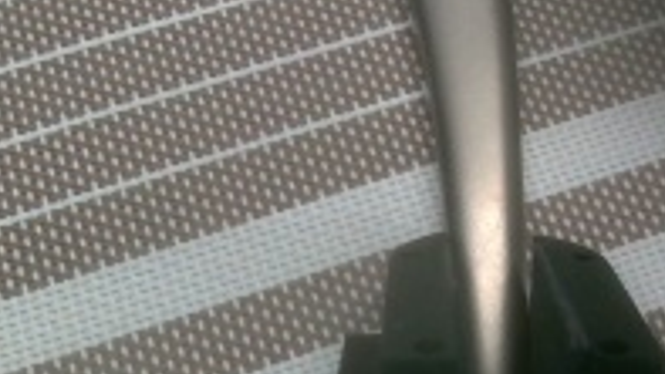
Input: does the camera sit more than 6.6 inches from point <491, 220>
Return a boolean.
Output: False
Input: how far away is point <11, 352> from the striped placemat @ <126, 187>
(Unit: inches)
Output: Approximately 1.2 inches
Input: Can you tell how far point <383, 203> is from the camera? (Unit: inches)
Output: Approximately 4.6 inches
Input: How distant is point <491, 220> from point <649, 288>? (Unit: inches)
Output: Approximately 1.3 inches
